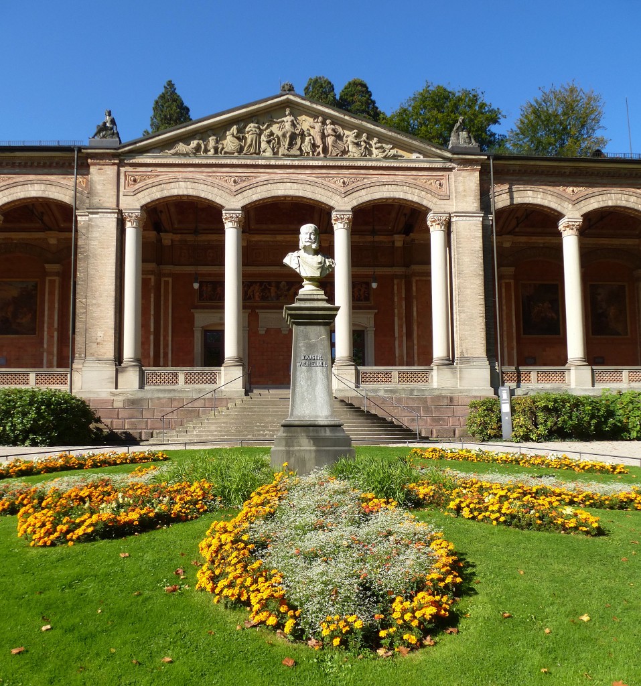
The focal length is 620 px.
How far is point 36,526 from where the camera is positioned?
727 cm

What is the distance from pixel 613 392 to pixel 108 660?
23.2 m

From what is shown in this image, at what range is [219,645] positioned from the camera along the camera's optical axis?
16.2 feet

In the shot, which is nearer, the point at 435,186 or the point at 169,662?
the point at 169,662

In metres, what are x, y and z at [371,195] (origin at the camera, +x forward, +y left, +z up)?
(24.59, -2.01, 5.82)

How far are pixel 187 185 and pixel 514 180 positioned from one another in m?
13.2

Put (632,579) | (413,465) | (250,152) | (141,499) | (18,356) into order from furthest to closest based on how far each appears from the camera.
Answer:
(18,356) → (250,152) → (413,465) → (141,499) → (632,579)

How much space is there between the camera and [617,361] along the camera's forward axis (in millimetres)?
31578

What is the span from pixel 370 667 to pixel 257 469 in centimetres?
528

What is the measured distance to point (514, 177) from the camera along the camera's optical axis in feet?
83.6

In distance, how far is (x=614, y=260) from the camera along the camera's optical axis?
31.8 metres

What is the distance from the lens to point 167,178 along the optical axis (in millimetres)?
24031

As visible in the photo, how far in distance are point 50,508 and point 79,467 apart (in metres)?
5.61

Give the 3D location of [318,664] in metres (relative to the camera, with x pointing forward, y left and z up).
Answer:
(4.71, 0.02, -2.44)

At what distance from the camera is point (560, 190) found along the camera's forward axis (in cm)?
2575

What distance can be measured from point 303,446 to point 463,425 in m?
13.7

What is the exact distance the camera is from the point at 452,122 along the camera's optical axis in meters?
40.1

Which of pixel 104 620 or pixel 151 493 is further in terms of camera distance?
pixel 151 493

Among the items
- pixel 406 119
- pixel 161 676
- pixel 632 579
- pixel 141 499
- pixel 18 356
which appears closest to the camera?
pixel 161 676

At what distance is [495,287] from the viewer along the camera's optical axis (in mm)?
24812

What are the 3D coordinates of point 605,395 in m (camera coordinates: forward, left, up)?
(21.06, -9.67, -1.78)

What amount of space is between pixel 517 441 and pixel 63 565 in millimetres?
15404

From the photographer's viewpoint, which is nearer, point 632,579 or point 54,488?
point 632,579
